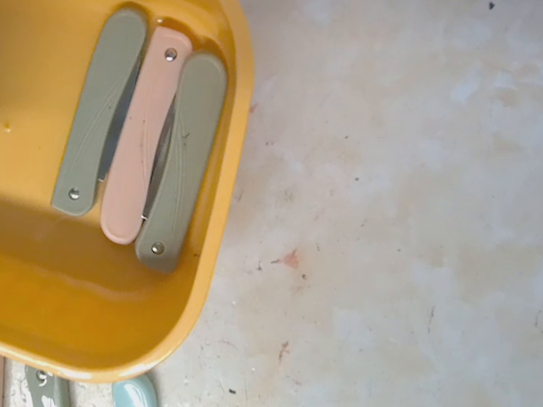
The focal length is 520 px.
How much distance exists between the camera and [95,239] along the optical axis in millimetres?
253

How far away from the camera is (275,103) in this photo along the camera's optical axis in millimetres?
252

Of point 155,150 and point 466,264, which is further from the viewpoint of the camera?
point 466,264

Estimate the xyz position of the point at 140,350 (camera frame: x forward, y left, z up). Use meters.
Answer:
(0.206, 0.053, -0.054)

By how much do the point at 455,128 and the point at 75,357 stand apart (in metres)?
0.185

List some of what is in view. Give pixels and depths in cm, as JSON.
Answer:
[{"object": "tabletop", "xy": [511, 146], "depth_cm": 25.7}, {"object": "box", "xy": [28, 299], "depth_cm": 22.8}]

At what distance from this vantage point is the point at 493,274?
0.868ft

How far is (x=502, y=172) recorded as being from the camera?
0.849ft

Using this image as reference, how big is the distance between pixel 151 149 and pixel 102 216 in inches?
1.55

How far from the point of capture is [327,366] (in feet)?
0.881

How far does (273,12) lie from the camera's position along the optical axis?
0.247 metres

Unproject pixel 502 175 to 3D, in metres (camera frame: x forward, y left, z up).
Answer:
(0.259, -0.092, 0.013)

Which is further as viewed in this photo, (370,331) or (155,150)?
(370,331)

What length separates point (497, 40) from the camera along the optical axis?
0.824 ft

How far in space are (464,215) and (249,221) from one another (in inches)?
3.58

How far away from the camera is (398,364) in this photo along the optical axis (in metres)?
0.269

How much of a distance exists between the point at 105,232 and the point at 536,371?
19.4cm

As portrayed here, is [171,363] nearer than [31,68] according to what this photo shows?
No
